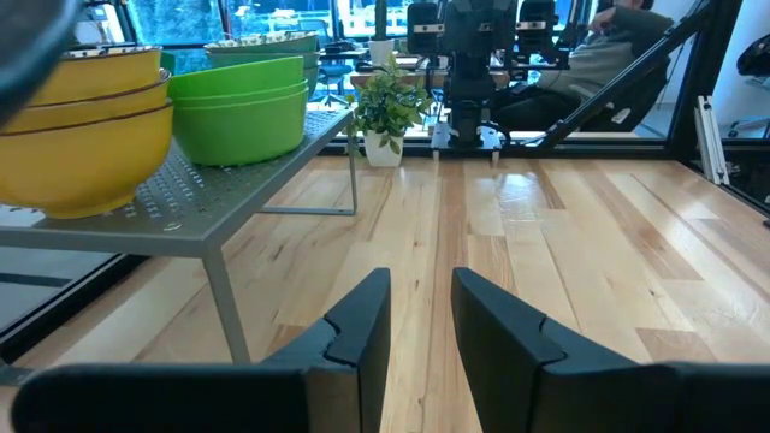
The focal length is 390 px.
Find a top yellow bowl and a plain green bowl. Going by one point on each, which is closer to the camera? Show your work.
Top yellow bowl: at (94, 72), depth ≈ 17.8 cm
Plain green bowl: at (236, 134), depth ≈ 27.3 cm
Comparison: 17.8 < 27.3
Closer: top yellow bowl
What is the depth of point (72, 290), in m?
0.371
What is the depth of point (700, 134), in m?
0.612
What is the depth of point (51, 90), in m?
0.170
